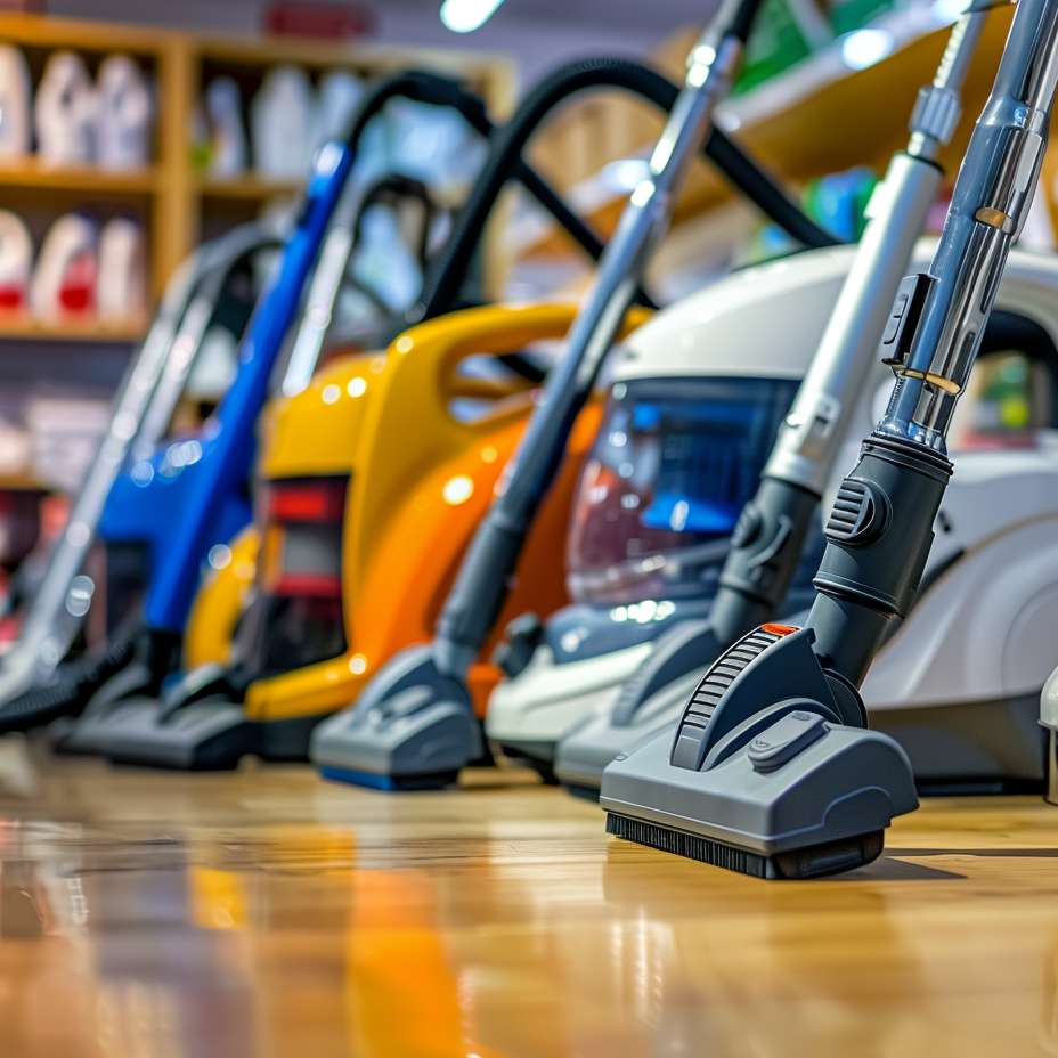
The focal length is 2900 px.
Question: Please tell me the depth of the grey plastic housing located at (768, 799) as seen from the camera. (in feet)
Answer: 6.5 feet or so.

Question: Estimate depth: the vacuum cleaner located at (780, 489). (in feet)
Answer: Maybe 7.8 feet.

